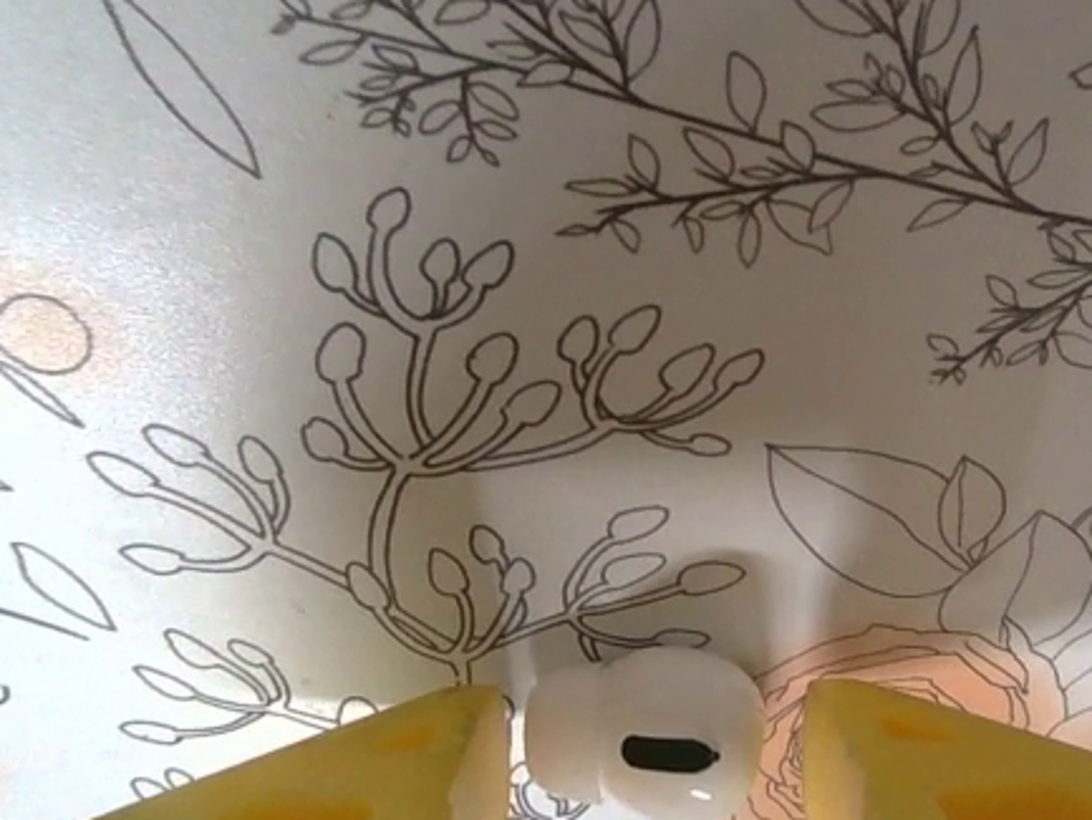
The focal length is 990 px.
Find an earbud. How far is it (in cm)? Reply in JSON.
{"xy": [651, 730], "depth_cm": 9.4}
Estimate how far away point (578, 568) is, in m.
0.09
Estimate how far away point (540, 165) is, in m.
0.07
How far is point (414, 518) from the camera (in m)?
0.08
